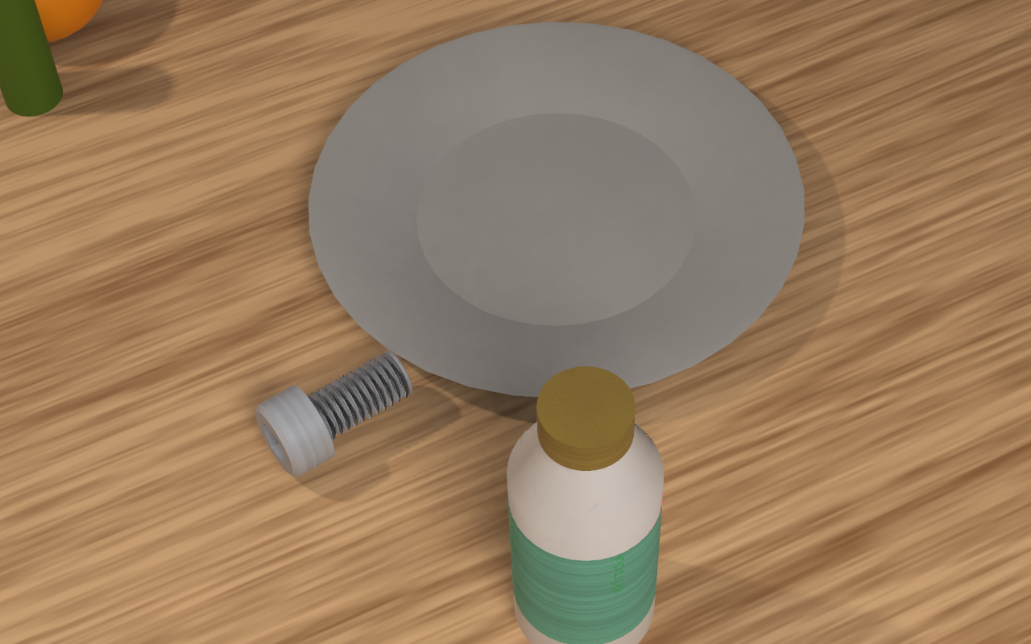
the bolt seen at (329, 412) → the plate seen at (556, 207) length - 0.144 m
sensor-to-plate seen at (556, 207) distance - 0.760 m
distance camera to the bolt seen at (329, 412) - 0.678 m
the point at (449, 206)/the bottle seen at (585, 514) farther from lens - the point at (449, 206)
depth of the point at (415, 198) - 0.764 m
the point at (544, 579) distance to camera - 0.597 m
